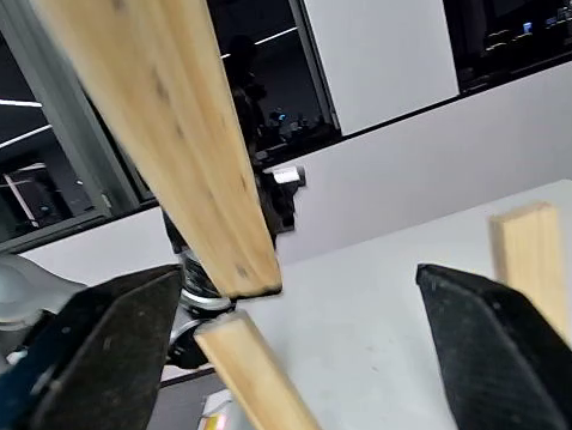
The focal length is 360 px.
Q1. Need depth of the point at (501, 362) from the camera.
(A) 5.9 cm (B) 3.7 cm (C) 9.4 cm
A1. A

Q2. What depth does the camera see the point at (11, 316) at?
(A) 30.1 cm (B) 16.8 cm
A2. A

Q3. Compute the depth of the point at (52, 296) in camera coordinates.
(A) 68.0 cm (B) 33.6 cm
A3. B

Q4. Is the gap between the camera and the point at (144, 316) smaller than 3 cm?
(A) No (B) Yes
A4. A

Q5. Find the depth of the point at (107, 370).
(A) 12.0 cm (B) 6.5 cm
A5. B

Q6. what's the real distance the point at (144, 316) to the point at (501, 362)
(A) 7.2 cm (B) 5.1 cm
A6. A

